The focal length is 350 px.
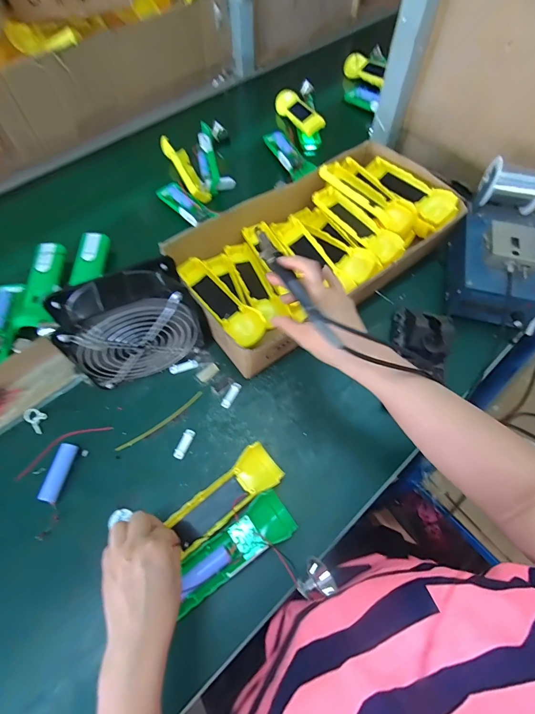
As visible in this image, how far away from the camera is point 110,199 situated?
42.00 inches

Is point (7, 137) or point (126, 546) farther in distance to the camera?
point (7, 137)

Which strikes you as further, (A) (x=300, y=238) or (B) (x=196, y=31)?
(B) (x=196, y=31)

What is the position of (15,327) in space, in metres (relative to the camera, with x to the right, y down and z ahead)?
(-0.366, -0.043, 0.516)

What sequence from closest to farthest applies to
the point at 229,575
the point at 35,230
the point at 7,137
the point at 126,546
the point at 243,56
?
1. the point at 126,546
2. the point at 229,575
3. the point at 7,137
4. the point at 243,56
5. the point at 35,230

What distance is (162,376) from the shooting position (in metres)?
0.494

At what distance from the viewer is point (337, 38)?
106.7cm

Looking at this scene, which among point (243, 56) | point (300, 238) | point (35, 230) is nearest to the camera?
point (300, 238)

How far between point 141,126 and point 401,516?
115.8 centimetres

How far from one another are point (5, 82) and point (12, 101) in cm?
2.9

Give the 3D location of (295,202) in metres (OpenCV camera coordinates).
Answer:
(0.047, -0.262, 0.602)

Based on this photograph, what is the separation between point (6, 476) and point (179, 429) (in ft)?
0.699

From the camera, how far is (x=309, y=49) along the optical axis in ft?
3.355

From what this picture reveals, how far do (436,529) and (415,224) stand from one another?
68.9 cm

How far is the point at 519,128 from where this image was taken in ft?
1.876

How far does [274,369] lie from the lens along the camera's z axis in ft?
1.638

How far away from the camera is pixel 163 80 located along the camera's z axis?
32.11 inches

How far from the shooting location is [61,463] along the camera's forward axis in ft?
1.406

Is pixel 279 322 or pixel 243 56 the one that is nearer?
pixel 279 322

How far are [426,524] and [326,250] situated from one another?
2.260 ft

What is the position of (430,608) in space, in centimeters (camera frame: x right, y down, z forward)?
(10.8, 16.7, 23.6)

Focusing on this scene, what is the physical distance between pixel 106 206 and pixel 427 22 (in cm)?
90.4

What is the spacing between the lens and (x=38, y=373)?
49.7 cm
